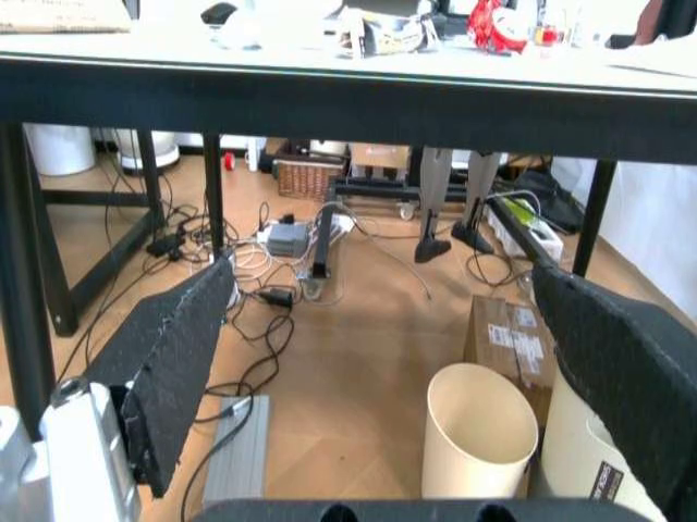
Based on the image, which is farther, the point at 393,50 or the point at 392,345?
the point at 392,345

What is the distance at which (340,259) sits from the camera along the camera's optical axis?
5.619 ft

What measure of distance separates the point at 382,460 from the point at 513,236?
1.169 metres

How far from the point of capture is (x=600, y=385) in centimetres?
8.7

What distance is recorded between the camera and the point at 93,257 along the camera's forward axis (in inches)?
64.18

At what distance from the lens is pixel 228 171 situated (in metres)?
2.556

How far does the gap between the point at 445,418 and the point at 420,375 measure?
0.319 metres

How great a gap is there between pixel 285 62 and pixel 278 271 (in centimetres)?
136.3

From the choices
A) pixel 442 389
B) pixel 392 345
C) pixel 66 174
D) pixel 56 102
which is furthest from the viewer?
pixel 66 174

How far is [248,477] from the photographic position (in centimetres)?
85.0

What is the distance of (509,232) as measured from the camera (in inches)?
69.67

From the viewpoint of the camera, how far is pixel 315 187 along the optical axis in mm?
2228

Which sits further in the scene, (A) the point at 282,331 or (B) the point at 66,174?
(B) the point at 66,174

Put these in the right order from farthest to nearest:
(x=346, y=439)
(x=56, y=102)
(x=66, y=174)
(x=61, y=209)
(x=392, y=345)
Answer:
(x=66, y=174), (x=61, y=209), (x=392, y=345), (x=346, y=439), (x=56, y=102)

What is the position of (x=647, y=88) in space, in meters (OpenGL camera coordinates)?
(0.228, 0.099, -0.265)

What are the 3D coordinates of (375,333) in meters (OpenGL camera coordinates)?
(0.111, -0.201, -1.339)

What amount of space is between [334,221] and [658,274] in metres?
1.526

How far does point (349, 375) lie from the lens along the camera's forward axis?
3.841ft

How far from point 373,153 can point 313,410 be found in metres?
1.378

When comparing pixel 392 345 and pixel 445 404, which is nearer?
pixel 445 404

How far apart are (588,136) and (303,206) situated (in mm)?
1944

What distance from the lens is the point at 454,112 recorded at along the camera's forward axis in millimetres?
283

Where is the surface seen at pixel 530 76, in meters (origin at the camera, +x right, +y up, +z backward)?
(0.147, 0.111, -0.278)
